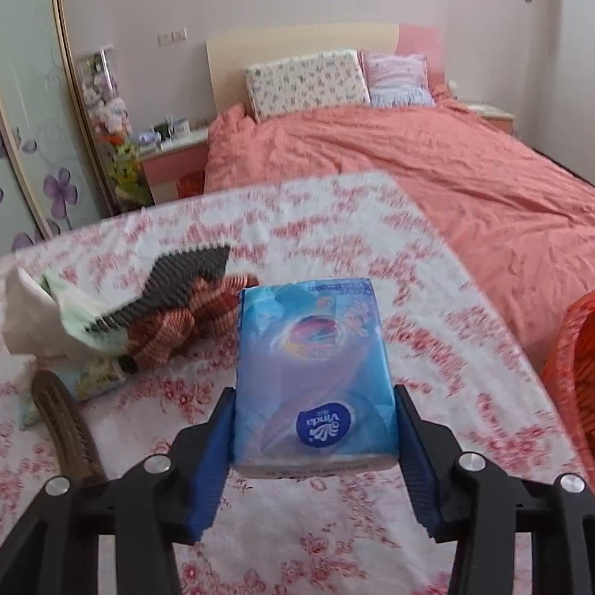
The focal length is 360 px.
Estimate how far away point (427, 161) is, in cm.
115.1
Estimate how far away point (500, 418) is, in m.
0.180
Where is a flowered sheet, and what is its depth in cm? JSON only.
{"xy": [316, 580], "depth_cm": 12.8}
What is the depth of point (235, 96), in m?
1.765
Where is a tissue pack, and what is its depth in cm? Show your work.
Pixel: (313, 391)
Edges: (236, 383), (389, 373)
Size in the image = √((389 − 236)² + (383 − 373)²) = 153 px
Actual size ≈ 4.9 cm
Depth = focal length × actual size / size in the image = 360 × 4.9 / 153 = 11.5 cm
